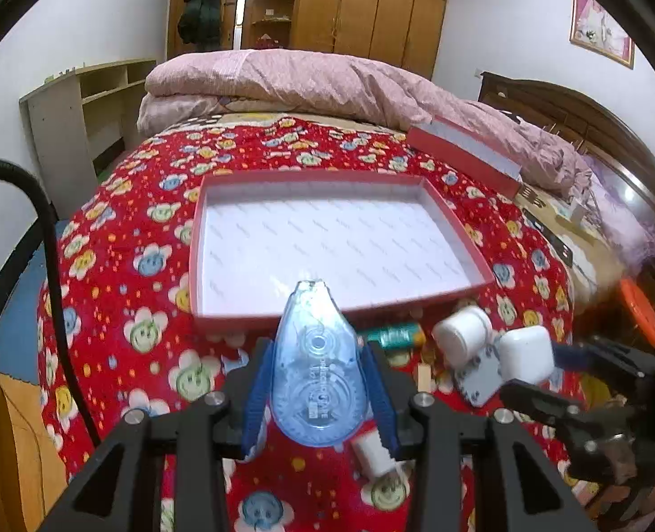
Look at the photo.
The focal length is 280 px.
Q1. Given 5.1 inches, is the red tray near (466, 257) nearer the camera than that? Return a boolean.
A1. false

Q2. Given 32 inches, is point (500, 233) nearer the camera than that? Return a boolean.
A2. true

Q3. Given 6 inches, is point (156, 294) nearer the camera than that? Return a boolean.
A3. false

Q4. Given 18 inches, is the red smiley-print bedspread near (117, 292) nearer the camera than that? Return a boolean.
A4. true

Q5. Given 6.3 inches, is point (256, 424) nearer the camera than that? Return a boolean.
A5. true

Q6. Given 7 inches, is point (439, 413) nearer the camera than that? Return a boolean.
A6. true

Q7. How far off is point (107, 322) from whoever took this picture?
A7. 6.8 inches

